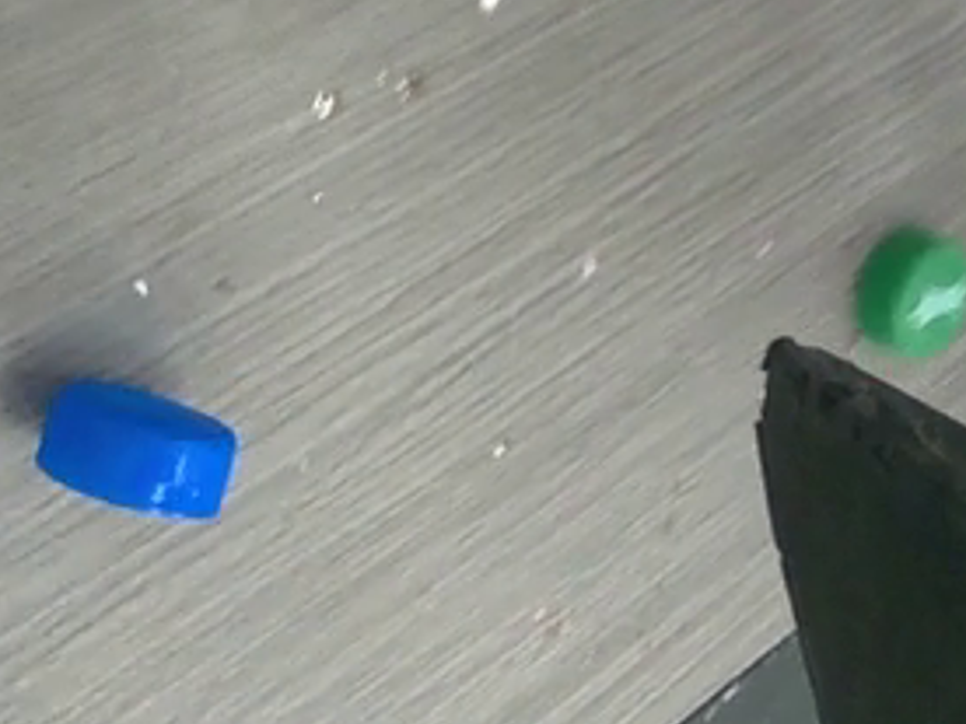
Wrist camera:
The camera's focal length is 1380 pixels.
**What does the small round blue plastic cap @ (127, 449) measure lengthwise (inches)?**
1.1

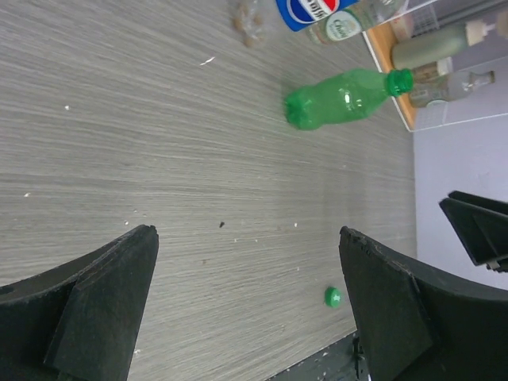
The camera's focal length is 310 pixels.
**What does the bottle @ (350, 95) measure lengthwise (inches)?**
6.2

